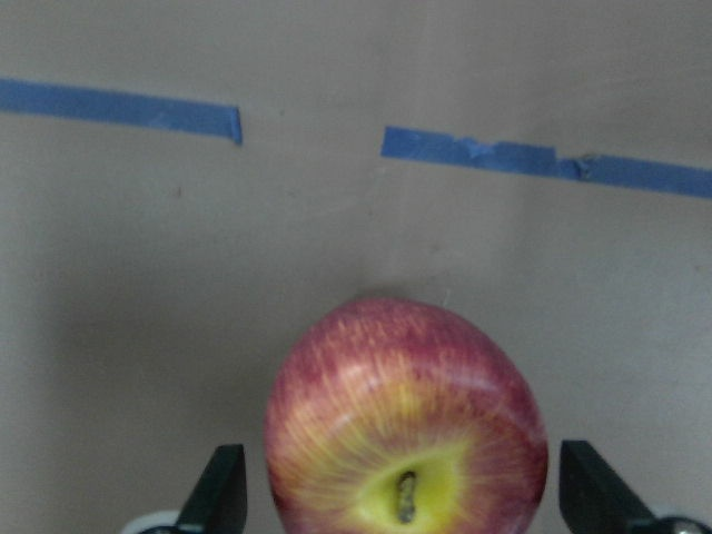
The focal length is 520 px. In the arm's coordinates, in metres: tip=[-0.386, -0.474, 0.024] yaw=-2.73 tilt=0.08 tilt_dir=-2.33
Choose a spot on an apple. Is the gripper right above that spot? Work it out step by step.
Apple: pixel (404, 427)
Where the gripper would land: (399, 453)
Gap right in the picture ≈ -0.004 m
Gap up in the picture ≈ 0.023 m
Picture right, in the arm's axes = (cos(yaw), sin(yaw)) = (cos(-2.73), sin(-2.73)) = (-0.916, -0.400)
Picture up, in the arm's axes = (-sin(yaw), cos(yaw)) = (0.400, -0.916)
Move = gap right * picture right + gap up * picture up = -0.004 * (-0.916, -0.400) + 0.023 * (0.400, -0.916) = (0.013, -0.019) m
Target = tip + move = (-0.386, -0.474) + (0.013, -0.019) = (-0.373, -0.493) m
Length of the move = sqrt(0.013^2 + (-0.019)^2) = 0.023 m
Lined up (within 0.02 m)? 0.023 >= 0.02, so no
